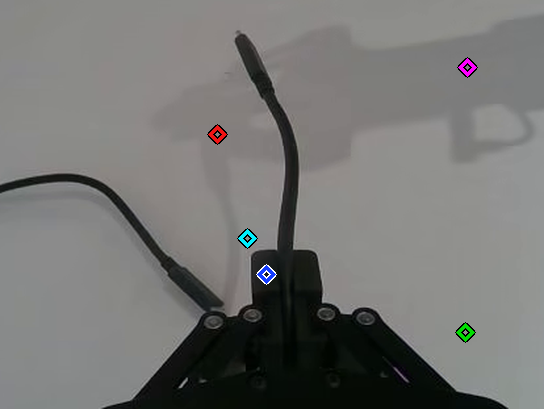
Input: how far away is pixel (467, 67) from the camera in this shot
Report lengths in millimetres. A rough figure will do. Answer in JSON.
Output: {"answer_mm": 287}
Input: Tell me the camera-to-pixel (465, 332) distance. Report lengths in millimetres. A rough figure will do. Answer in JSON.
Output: {"answer_mm": 218}
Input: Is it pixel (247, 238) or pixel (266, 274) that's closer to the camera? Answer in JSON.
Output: {"answer": "pixel (266, 274)"}
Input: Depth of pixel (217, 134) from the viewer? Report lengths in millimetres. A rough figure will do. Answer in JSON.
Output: {"answer_mm": 300}
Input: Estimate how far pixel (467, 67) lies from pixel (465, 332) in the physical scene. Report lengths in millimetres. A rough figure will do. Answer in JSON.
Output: {"answer_mm": 149}
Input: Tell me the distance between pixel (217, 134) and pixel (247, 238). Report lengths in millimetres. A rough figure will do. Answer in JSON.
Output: {"answer_mm": 71}
